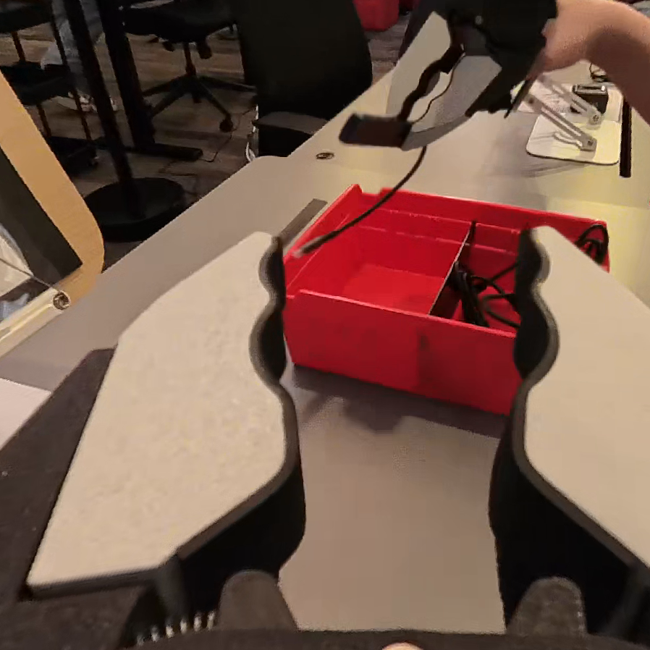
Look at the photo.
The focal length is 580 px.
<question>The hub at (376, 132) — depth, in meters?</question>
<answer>0.396 m, roughly.</answer>
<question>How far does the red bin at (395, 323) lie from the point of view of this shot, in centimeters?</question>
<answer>Roughly 47.7 cm.</answer>
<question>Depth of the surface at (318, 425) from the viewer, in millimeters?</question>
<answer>I'd say 523 mm.</answer>
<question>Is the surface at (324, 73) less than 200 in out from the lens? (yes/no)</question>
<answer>Yes.</answer>
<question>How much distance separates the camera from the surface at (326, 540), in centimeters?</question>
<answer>Estimated at 44.0 cm.</answer>
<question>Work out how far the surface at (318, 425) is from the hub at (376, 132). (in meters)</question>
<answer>Roughly 0.257 m.</answer>
